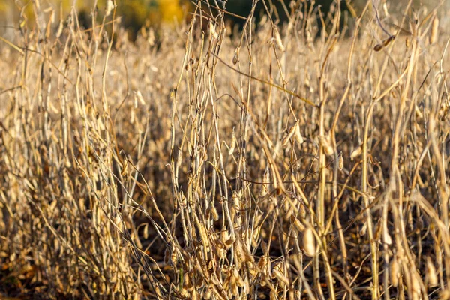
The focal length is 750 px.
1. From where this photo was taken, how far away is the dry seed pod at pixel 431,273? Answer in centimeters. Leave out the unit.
109
